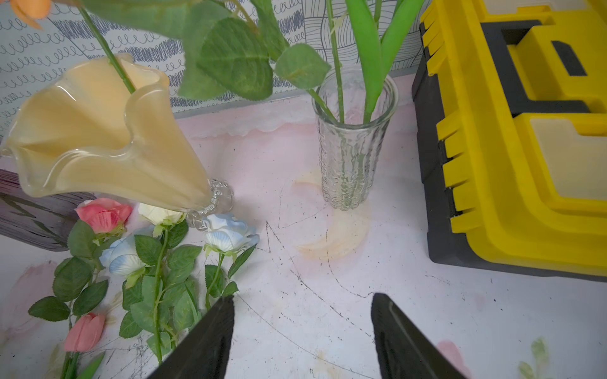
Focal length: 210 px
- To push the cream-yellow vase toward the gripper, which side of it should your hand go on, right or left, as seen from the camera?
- Left
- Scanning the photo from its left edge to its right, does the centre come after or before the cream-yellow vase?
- After
